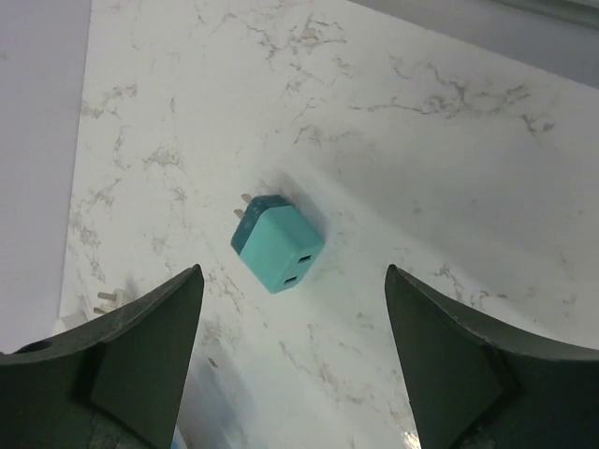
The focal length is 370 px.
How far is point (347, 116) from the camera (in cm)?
19.3
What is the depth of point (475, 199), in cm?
15.5
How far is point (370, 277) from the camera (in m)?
0.194
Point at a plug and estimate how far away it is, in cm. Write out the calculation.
Pixel: (277, 241)
Edges: (246, 208), (305, 274)
Apparent size = √((305 - 246)² + (274 - 208)²) = 89 px
Real size ≈ 5.2 cm
Depth = focal length × real size / apparent size = 370 × 5.2 / 89 = 21.6 cm
